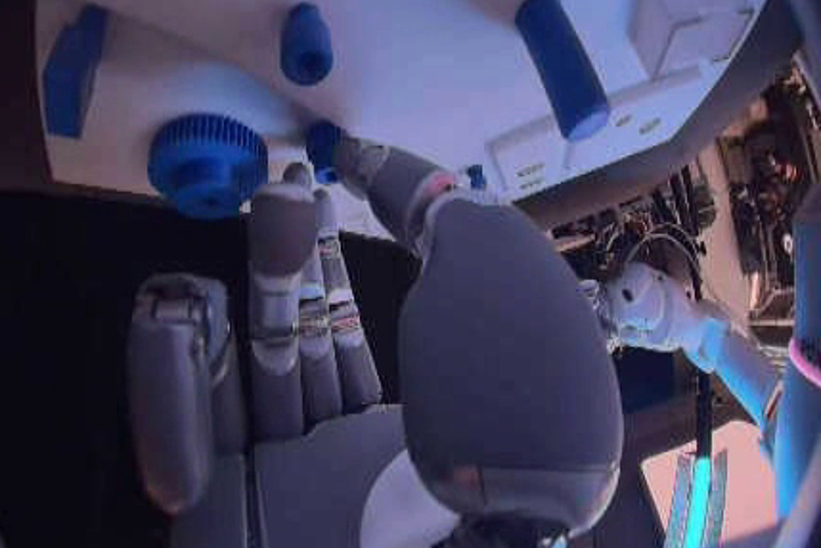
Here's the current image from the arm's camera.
**Is a small leftward camera yaw a good way to centre the blue toothed gear seen at <207, 165>?**
yes

**If a person looks straight into the lens, is the stubby peg seen at <307, 46> on their left side relative to the longer cylinder seen at <563, 62>?**
no

**Told to pick the object farther right in the photo, which should the robot choose: the blue toothed gear seen at <207, 165> or the longer cylinder seen at <563, 62>?**
the longer cylinder

**Would the blue toothed gear seen at <207, 165> need a longer hook than the stubby peg seen at <307, 46> to pull it in to the camera?**
yes

**Suppose a leash fixed at the camera lets a toy go as far as the blue toothed gear seen at <207, 165> at most. Could the toy get to the stubby peg seen at <307, 46>?**
yes

